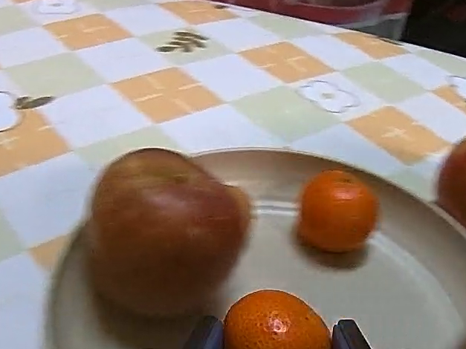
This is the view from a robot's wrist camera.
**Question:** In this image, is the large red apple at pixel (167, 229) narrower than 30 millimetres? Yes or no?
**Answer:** no

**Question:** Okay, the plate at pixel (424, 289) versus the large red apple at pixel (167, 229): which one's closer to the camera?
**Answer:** the large red apple

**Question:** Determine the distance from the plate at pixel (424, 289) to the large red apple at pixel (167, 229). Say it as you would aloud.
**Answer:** one hundred thirty-five millimetres

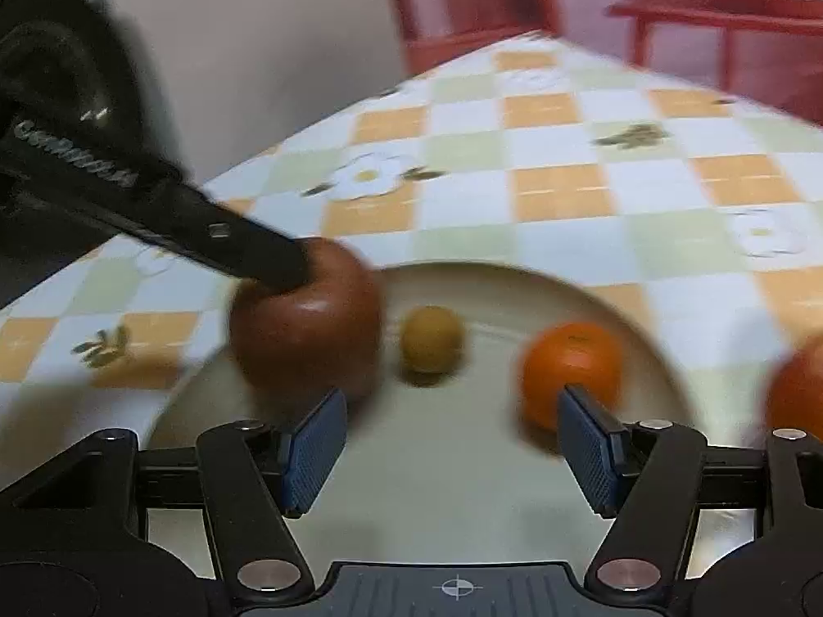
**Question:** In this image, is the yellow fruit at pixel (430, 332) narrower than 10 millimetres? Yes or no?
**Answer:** no

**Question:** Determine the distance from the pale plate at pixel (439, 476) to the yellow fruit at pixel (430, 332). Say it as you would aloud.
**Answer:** fifty-six millimetres

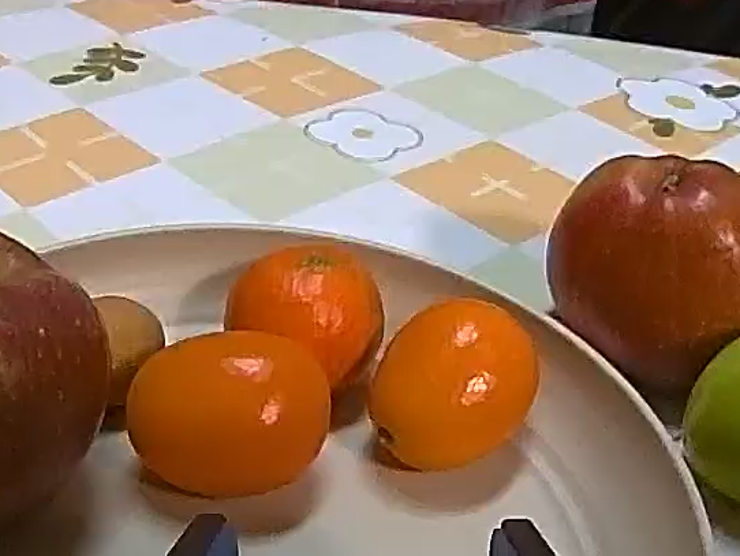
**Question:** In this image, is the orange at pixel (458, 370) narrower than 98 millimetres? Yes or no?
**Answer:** yes

